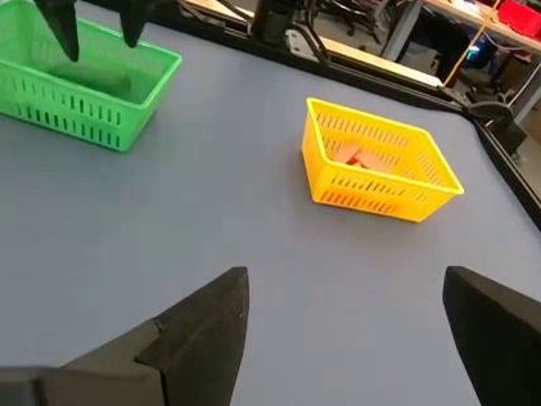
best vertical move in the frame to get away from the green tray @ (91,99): down
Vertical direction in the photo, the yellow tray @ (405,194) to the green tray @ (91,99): up.
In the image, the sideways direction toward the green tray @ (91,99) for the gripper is left.
